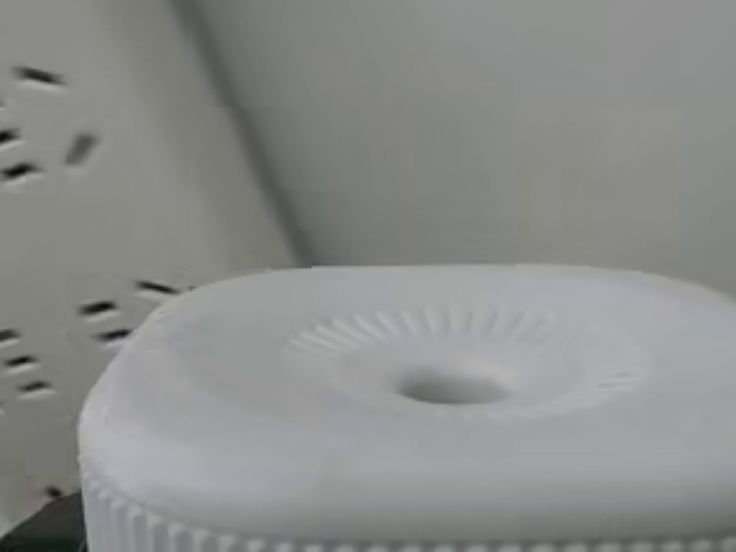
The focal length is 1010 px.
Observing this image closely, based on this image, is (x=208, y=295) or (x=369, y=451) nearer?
(x=369, y=451)

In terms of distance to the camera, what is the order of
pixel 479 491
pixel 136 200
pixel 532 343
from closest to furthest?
pixel 479 491 → pixel 532 343 → pixel 136 200

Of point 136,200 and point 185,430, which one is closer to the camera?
point 185,430

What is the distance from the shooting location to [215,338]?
0.260 feet

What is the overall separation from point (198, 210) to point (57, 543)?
0.347ft

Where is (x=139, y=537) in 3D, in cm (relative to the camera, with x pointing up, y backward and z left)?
(-1.6, -5.9, 1.4)

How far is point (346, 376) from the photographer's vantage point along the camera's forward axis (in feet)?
0.238

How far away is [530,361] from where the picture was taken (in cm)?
7.8

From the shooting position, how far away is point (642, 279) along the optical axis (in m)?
0.097

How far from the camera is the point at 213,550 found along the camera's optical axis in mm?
57

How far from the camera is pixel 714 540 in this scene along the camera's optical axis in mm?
56

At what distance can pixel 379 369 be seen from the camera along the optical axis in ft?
0.250

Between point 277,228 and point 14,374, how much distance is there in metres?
0.061

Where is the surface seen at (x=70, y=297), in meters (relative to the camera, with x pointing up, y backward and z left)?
(-0.004, -0.187, 0.056)

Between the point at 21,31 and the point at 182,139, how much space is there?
0.031 m

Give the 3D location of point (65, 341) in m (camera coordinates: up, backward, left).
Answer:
(-0.013, -0.192, 0.059)

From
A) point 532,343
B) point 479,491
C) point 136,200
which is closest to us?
point 479,491

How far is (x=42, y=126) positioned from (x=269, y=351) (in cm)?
11.2

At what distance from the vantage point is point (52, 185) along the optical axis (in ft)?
0.583

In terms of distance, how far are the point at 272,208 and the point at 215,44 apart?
0.032 metres

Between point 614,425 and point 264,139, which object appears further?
point 264,139

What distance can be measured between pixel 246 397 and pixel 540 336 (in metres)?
0.029

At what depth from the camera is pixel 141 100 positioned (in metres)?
0.169
